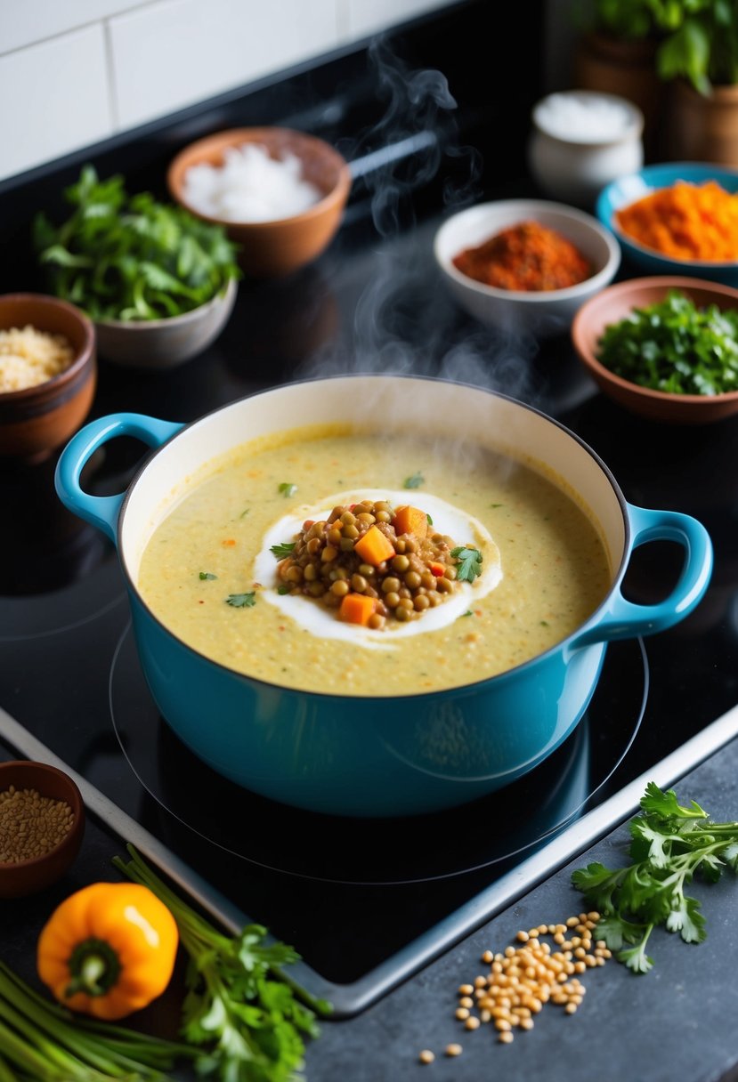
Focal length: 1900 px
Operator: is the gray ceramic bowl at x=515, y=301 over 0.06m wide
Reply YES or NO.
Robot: YES
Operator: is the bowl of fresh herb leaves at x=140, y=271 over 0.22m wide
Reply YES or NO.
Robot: NO
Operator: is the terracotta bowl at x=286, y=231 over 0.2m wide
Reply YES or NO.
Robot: NO
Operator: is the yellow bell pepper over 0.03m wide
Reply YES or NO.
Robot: YES
